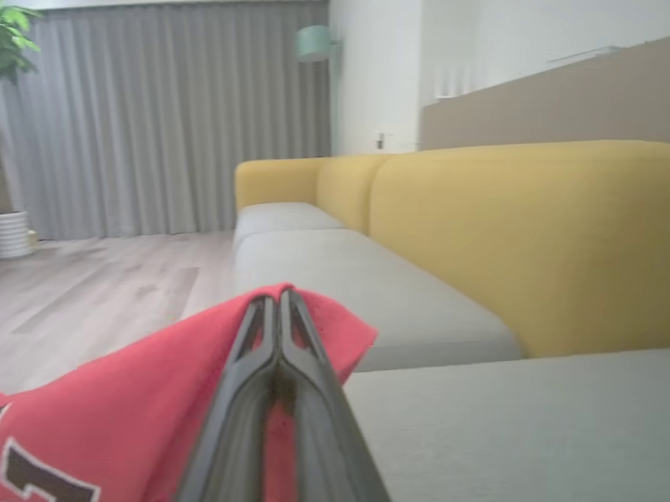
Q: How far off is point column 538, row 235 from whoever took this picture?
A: ~78.5 centimetres
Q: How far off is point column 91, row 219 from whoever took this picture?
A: ~348.8 centimetres
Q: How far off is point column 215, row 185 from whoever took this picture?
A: ~372.6 centimetres
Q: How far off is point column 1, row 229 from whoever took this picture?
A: ~259.3 centimetres
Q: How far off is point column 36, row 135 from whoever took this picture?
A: ~322.9 centimetres
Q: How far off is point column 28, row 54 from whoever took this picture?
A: ~305.2 centimetres
